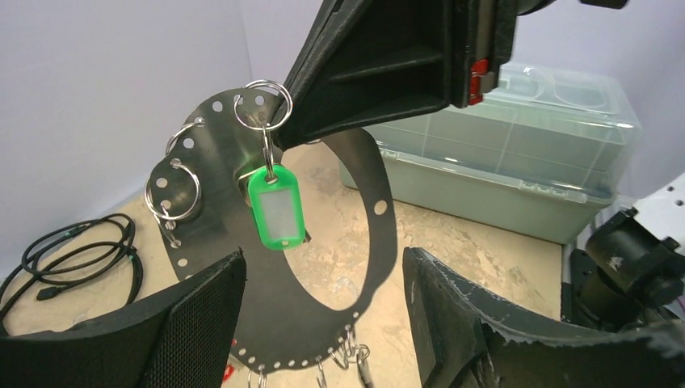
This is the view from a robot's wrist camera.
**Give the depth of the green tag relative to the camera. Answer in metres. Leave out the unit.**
0.150

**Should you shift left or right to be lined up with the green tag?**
left

